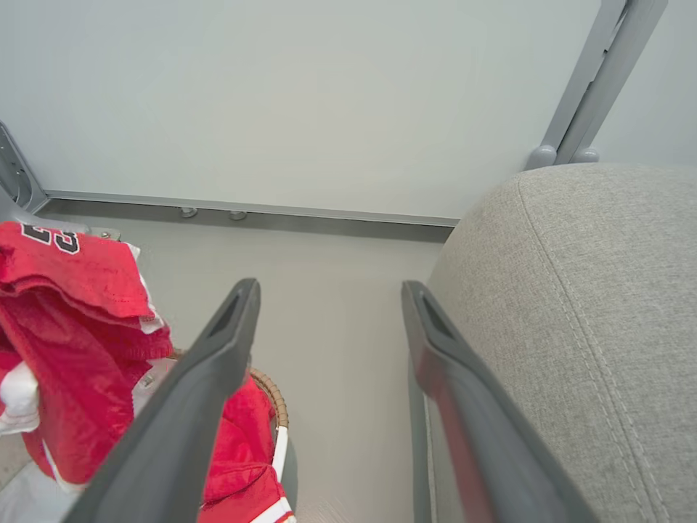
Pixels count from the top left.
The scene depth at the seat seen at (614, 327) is 21.3 cm.
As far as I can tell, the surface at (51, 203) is 78.1 cm from the camera.
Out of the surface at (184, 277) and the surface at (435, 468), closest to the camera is the surface at (435, 468).
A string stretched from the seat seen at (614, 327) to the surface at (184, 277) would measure 63.6 cm.
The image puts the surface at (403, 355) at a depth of 56.6 cm.
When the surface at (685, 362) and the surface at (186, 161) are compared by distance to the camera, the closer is the surface at (685, 362).
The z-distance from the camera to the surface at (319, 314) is 61.1 cm.
